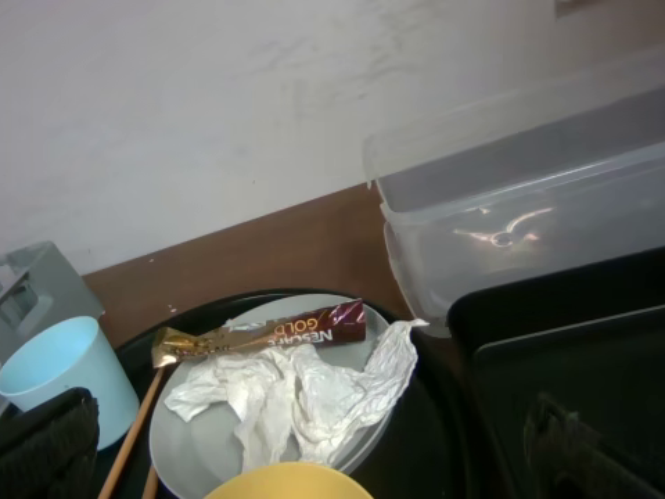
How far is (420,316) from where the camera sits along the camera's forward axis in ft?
1.167

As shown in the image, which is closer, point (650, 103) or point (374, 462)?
point (374, 462)

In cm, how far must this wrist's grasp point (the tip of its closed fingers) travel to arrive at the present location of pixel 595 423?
22.7

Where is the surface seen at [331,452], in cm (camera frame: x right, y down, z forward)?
(-0.1, 12.8, 28.3)

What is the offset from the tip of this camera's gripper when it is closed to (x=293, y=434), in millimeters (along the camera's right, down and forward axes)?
(-22, 91, 208)

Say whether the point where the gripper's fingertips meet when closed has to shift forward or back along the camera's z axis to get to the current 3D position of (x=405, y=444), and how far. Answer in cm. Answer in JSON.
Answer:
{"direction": "forward", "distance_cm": 18.0}

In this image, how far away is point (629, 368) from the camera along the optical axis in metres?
0.276

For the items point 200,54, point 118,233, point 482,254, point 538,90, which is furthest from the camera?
point 118,233

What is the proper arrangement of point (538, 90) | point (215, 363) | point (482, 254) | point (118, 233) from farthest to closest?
point (118, 233) → point (538, 90) → point (215, 363) → point (482, 254)

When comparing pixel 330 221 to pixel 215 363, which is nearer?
pixel 215 363

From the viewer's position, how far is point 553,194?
0.285m

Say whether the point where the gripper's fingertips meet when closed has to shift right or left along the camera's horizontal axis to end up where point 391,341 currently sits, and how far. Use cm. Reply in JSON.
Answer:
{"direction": "right", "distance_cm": 4.7}

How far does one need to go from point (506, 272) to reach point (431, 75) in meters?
0.341

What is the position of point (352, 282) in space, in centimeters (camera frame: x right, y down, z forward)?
(1.9, 3.2, 44.0)

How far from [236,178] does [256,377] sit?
0.337 m

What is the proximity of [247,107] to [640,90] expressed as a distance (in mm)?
418

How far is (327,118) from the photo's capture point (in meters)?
0.581

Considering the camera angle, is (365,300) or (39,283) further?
(39,283)

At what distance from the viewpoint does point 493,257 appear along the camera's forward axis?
312 millimetres

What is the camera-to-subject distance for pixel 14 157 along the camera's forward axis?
1.849 feet

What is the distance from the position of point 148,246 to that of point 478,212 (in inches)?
19.84

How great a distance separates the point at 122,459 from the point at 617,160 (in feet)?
1.256

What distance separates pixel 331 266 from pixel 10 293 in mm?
316

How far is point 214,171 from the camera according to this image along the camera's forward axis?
60.0 centimetres

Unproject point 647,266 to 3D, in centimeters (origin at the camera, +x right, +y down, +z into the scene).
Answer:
(20.0, 1.1, 29.4)

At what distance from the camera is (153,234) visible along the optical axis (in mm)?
634

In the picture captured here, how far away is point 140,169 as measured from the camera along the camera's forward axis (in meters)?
0.588
